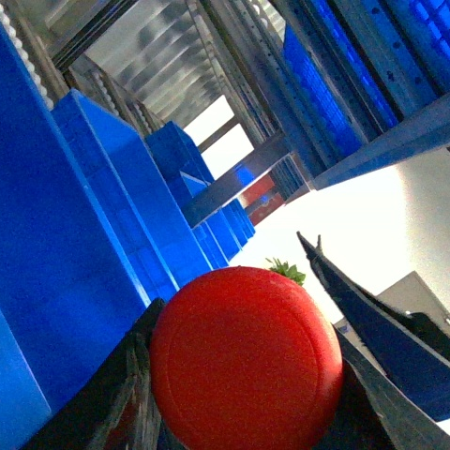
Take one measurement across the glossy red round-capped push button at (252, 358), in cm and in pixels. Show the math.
True size ≈ 3.8 cm
Endpoints: (150, 358), (341, 358)
Size in the image = 341 − 150 = 191 px
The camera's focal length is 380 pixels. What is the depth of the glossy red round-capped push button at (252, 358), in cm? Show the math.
Distance = focal length × true size / size in the image = 380 × 3.8 / 191 = 7.6 cm
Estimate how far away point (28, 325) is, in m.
0.415
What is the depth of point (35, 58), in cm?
87.7
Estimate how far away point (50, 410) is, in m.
0.395
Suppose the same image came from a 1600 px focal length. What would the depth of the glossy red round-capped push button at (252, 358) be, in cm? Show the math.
Distance = focal length × true size / size in the image = 1600 × 3.8 / 191 = 31.8 cm
